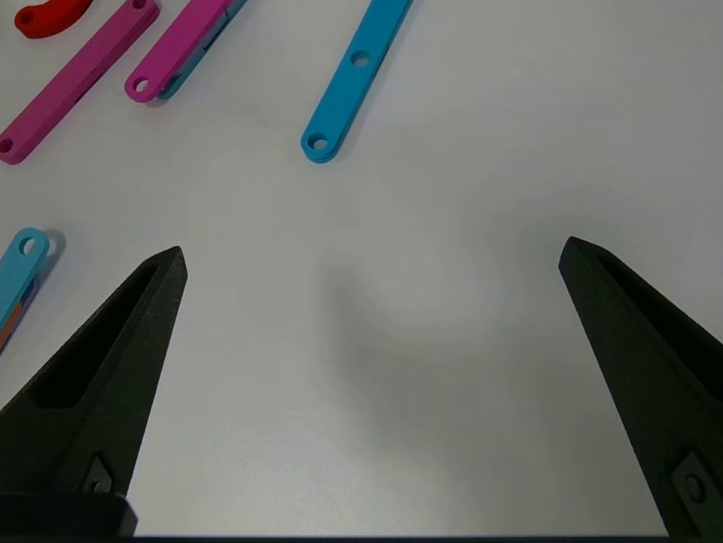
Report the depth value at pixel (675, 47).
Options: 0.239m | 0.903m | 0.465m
0.239m
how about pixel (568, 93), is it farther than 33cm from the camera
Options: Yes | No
No
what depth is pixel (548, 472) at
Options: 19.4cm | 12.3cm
19.4cm
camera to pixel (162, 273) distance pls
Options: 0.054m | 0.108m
0.108m
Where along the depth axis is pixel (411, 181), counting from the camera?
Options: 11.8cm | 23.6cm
23.6cm
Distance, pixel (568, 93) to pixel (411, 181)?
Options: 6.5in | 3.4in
3.4in
